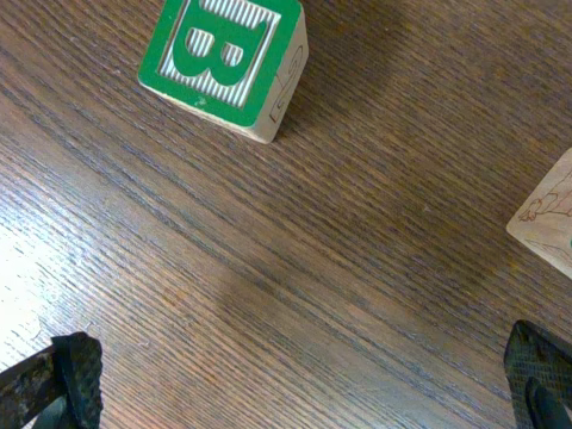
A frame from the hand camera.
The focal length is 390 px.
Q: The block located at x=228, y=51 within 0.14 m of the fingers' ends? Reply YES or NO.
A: YES
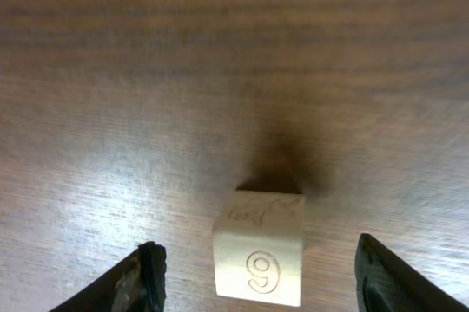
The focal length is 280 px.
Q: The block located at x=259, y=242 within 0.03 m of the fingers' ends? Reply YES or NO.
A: YES
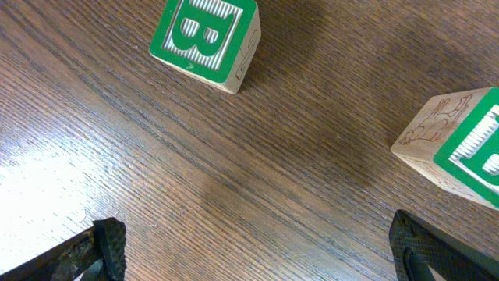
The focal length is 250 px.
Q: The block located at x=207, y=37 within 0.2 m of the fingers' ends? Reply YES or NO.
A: YES
